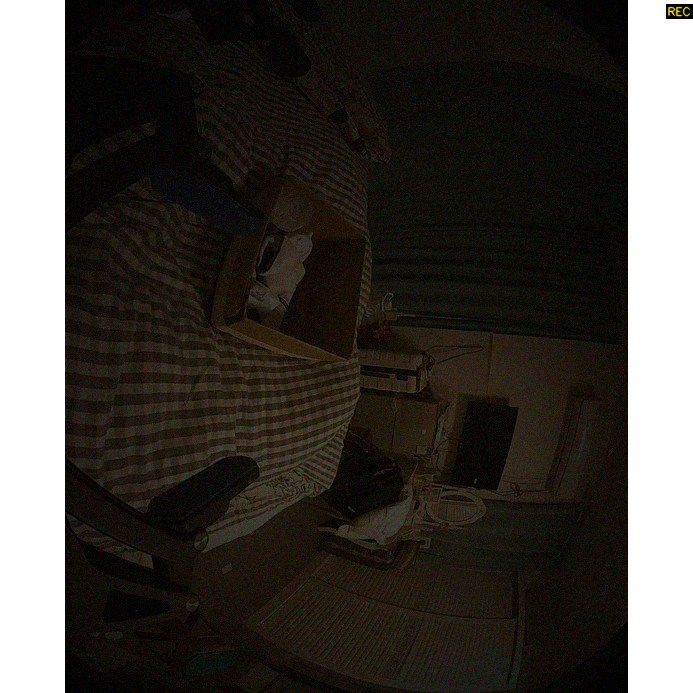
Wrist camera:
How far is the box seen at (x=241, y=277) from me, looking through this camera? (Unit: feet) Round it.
1 ft.
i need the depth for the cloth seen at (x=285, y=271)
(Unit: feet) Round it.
1 ft.
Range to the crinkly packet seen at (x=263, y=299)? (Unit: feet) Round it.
1 ft.
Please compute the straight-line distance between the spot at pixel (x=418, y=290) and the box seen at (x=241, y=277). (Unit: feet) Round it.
7 ft.
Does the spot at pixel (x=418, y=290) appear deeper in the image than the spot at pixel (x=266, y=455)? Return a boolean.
True
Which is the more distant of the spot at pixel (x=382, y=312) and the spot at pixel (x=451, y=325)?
The spot at pixel (x=451, y=325).
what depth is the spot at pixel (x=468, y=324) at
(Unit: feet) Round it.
7 ft.
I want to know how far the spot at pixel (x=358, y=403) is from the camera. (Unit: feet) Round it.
6 ft.
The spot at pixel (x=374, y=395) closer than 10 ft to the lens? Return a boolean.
True
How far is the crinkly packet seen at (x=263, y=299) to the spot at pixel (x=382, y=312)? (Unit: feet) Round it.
5 ft.
